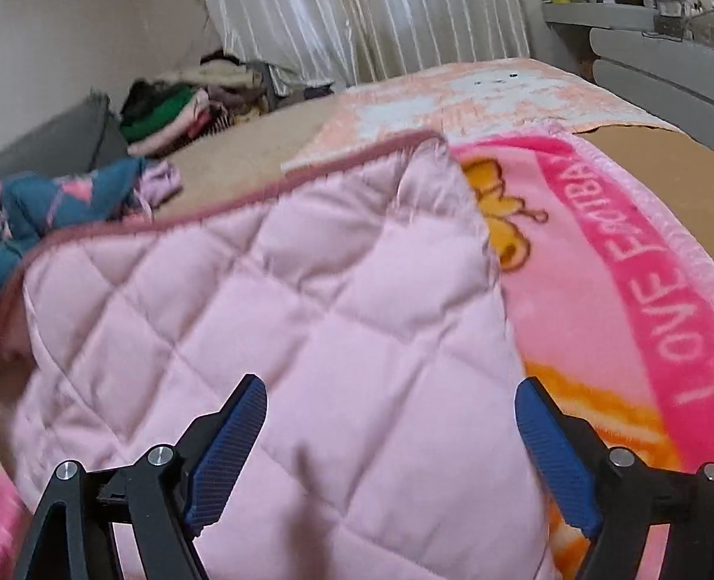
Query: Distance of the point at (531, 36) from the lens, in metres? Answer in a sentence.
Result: That's 1.89m.
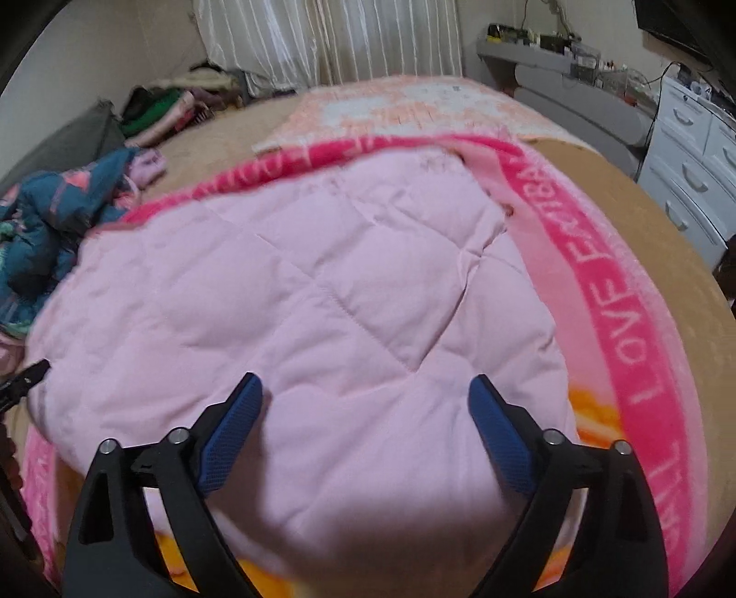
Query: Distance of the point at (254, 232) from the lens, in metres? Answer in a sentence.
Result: That's 0.16m.
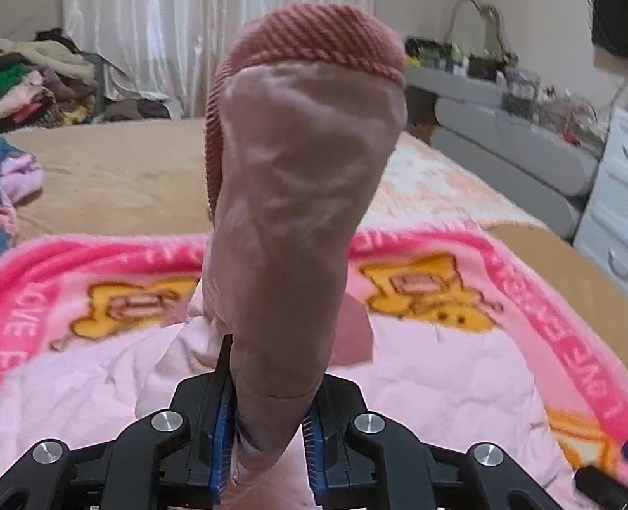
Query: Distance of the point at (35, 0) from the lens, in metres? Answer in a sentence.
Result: That's 1.63m.
